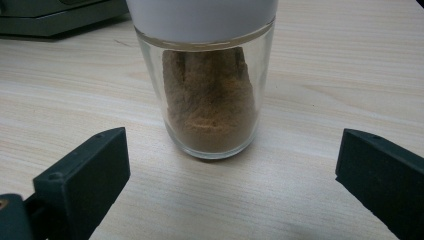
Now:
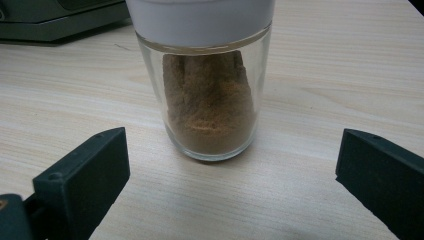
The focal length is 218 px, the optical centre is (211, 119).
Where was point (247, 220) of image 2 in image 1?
[248, 219]
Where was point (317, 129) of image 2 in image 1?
[319, 127]
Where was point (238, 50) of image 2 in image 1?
[240, 46]
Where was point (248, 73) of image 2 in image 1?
[250, 70]
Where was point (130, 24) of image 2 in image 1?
[129, 19]
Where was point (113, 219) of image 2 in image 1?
[112, 218]
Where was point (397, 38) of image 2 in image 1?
[400, 35]
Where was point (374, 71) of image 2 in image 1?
[377, 68]
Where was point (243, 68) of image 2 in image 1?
[245, 65]
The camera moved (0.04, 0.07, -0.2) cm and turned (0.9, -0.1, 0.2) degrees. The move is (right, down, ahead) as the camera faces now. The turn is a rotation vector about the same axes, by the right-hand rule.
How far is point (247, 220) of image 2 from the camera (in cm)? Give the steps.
Match in image 1: (248, 219)
Lens distortion: small
Without the rotation = (248, 219) rotated by (-0.9, 0.1, -0.2) degrees = (249, 223)
Parallax in y = 223 - 220 = 3 px, too small to triangulate
Estimated depth ≈ 10.6 cm
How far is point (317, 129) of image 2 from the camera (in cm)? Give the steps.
Match in image 1: (319, 127)
Lens distortion: small
Without the rotation = (319, 127) rotated by (-0.9, 0.1, -0.2) degrees = (320, 130)
Parallax in x = 320 - 317 = 3 px, too small to triangulate
Estimated depth ≈ 14.4 cm
